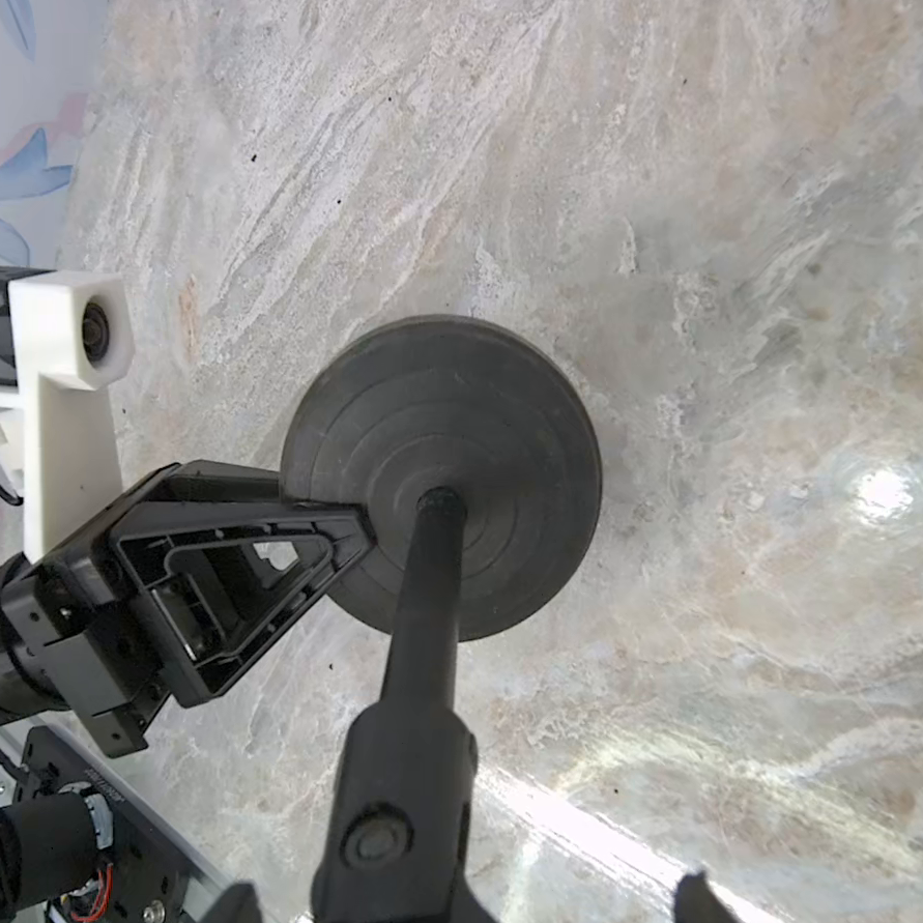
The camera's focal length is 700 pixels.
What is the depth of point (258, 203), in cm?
46.1
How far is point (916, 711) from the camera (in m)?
0.257
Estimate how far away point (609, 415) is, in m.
0.326
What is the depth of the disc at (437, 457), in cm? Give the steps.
True size: about 10.7 cm
Opposite edges: (380, 328), (512, 625)
Size in the image = sqrt((512 - 380)^2 + (625 - 328)^2) = 325 px
Depth = focal length * true size / size in the image = 700 * 10.7 / 325 = 23.0 cm
